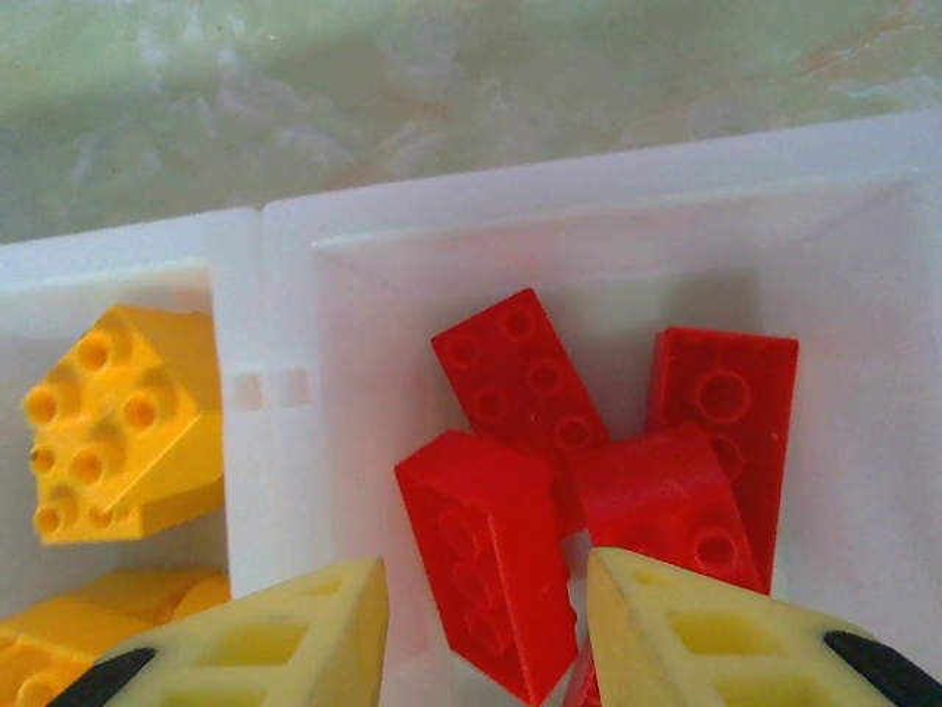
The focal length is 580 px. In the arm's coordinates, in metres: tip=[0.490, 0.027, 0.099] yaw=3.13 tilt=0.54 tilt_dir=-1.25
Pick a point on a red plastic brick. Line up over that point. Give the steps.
Red plastic brick: at (476, 494)
Where the gripper would land: (512, 536)
Offset right in the picture: about -0.007 m
Offset up in the picture: about 0.009 m
Picture right, in the arm's axes = (cos(yaw), sin(yaw)) = (cos(3.13), sin(3.13)) = (-1.000, 0.012)
Picture up, in the arm's axes = (-sin(yaw), cos(yaw)) = (-0.012, -1.000)
Move = offset right * picture right + offset up * picture up = -0.007 * (-1.000, 0.012) + 0.009 * (-0.012, -1.000) = (0.007, -0.009) m
Goal = tip + move = (0.490, 0.027) + (0.007, -0.009) = (0.497, 0.018) m
Length of the move = sqrt(0.007^2 + (-0.009)^2) = 0.011 m
Lined up already (within 0.02 m)? 0.011 < 0.02, so yes
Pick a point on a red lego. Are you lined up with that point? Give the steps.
Red lego: at (721, 382)
Where the gripper would land: (512, 536)
Offset right in the picture: about 0.050 m
Offset up in the picture: about 0.032 m
Picture right, in the arm's axes = (cos(yaw), sin(yaw)) = (cos(3.13), sin(3.13)) = (-1.000, 0.012)
Picture up, in the arm's axes = (-sin(yaw), cos(yaw)) = (-0.012, -1.000)
Move = offset right * picture right + offset up * picture up = 0.050 * (-1.000, 0.012) + 0.032 * (-0.012, -1.000) = (-0.050, -0.031) m
Goal = tip + move = (0.490, 0.027) + (-0.050, -0.031) = (0.440, -0.004) m
Length of the move = sqrt((-0.050)^2 + (-0.031)^2) = 0.059 m
Lined up (within 0.02 m)? 0.059 >= 0.02, so no
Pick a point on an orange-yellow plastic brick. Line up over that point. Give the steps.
Orange-yellow plastic brick: at (125, 416)
Where the gripper would land: (512, 536)
Offset right in the picture: about -0.073 m
Offset up in the picture: about 0.027 m
Picture right, in the arm's axes = (cos(yaw), sin(yaw)) = (cos(3.13), sin(3.13)) = (-1.000, 0.012)
Picture up, in the arm's axes = (-sin(yaw), cos(yaw)) = (-0.012, -1.000)
Move = offset right * picture right + offset up * picture up = -0.073 * (-1.000, 0.012) + 0.027 * (-0.012, -1.000) = (0.073, -0.028) m
Goal = tip + move = (0.490, 0.027) + (0.073, -0.028) = (0.563, -0.001) m
Length of the move = sqrt(0.073^2 + (-0.028)^2) = 0.078 m
Lined up already (within 0.02 m)? 0.078 >= 0.02, so no
